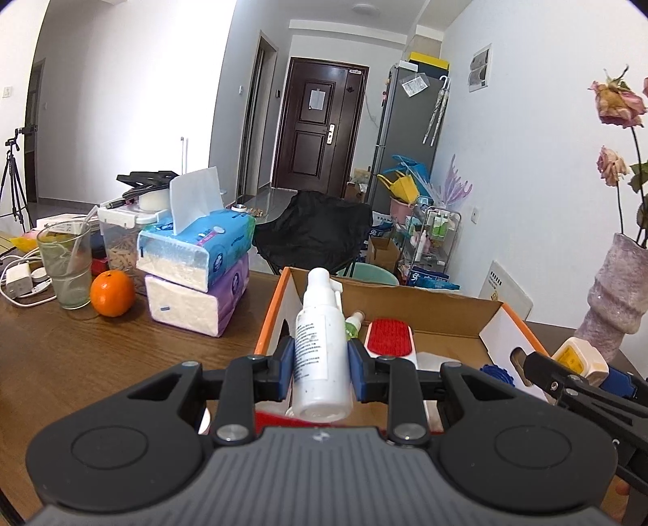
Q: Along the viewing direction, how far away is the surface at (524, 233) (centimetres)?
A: I'd say 109.9 centimetres.
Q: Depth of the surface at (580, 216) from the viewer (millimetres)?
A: Estimated at 738 millimetres.
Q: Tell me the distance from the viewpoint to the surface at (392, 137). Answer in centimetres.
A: Estimated at 261.4 centimetres.
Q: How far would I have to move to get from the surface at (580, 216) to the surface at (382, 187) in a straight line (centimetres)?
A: About 215.7 centimetres.
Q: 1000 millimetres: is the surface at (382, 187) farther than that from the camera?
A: Yes.
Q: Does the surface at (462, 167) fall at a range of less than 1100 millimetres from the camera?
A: No.
